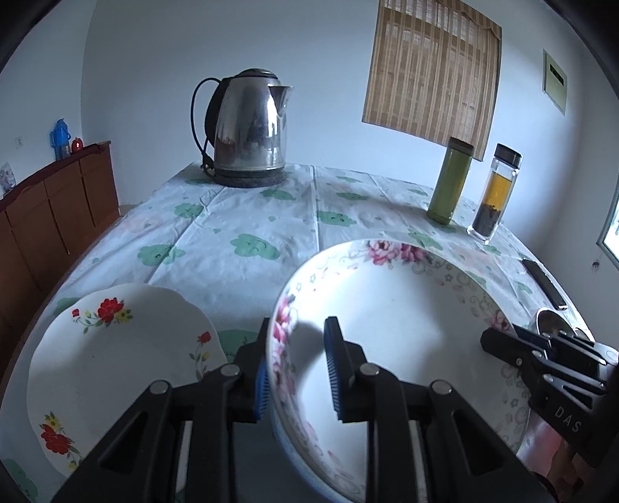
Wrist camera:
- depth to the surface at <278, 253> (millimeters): 280
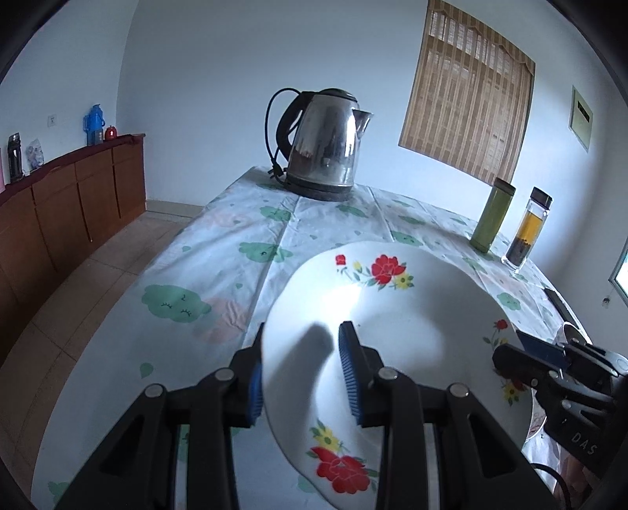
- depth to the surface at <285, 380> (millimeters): 90
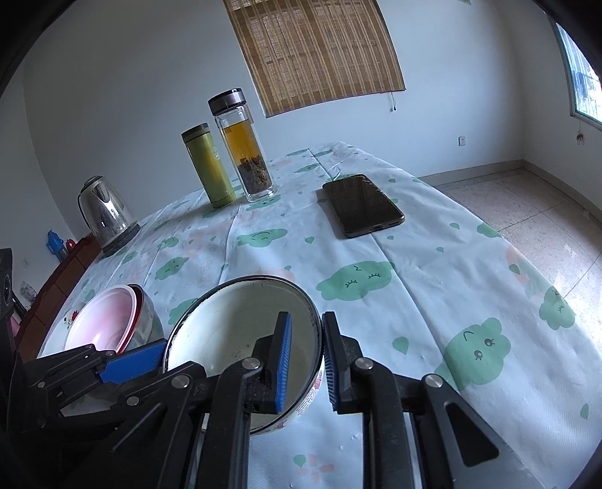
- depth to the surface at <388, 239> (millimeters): 229
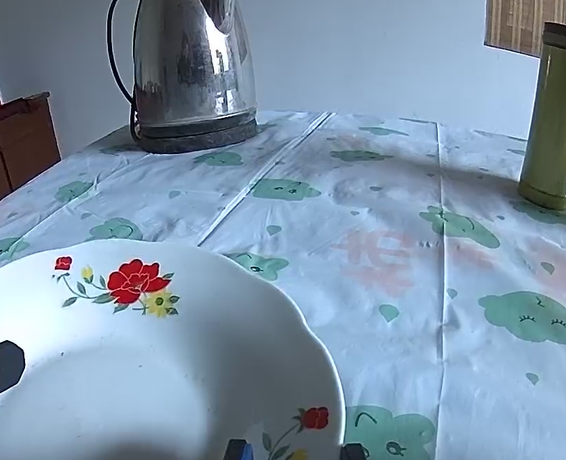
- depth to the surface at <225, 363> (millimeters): 154
